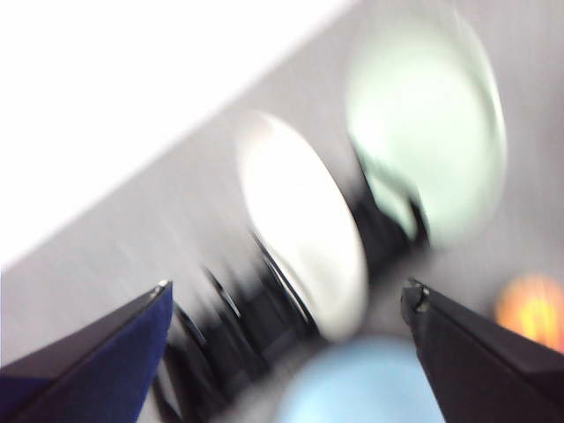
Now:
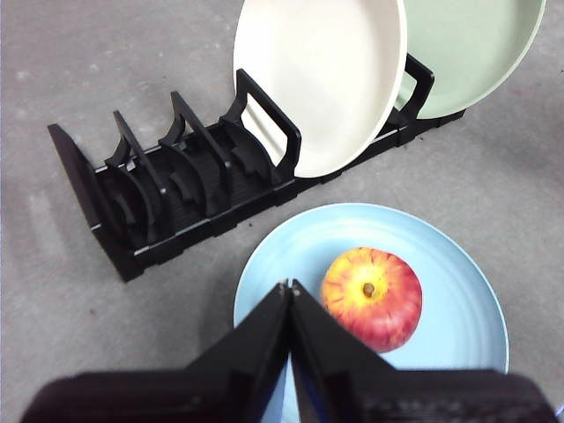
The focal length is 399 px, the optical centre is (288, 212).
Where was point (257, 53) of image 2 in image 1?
[269, 202]
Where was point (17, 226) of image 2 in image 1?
hidden
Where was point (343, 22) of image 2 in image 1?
[314, 184]
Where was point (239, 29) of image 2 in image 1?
[250, 188]
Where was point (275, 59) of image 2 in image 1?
[282, 205]
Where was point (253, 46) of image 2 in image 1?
[264, 198]
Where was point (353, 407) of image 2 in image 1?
on the gripper
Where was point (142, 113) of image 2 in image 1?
[205, 256]
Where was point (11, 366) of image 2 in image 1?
out of view
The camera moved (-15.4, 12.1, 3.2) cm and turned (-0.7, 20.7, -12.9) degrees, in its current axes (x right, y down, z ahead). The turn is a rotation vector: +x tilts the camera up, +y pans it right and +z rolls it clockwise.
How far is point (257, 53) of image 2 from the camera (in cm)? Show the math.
In image 1: (269, 202)
Lens distortion: small
Without the rotation = (269, 202) rotated by (0.7, -20.7, 12.9) degrees = (120, 174)
Shift in x = 120 - 257 = -137 px
Pixels from centre = 120 - 288 = -168 px
Depth = (focal length × move right - pixels from centre × move ahead) / shift = (399 × (-15.4) - (-168) × 3.2) / (-137) = (-6144.6 - (-537.6)) / (-137) = -5607 / (-137) = 40.9 cm
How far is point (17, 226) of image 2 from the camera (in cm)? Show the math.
In image 1: hidden, so can't triangulate
Estimated depth ≈ 36.3 cm
